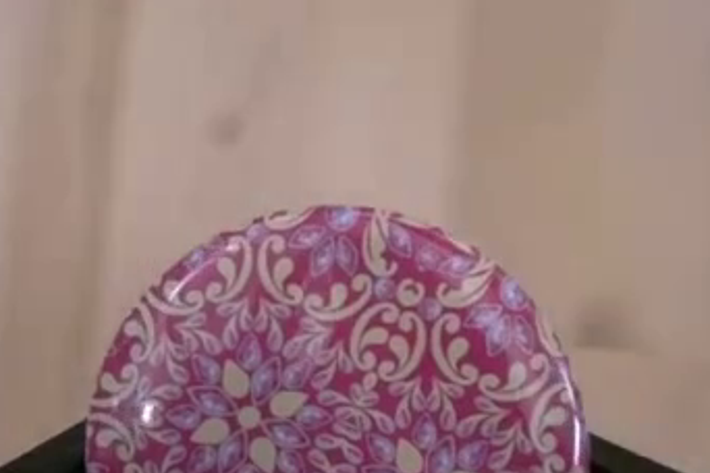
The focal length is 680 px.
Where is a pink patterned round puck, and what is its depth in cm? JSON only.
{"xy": [337, 453], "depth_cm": 7.8}
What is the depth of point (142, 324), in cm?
8.1
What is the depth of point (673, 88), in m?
0.20
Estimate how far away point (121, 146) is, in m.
0.17
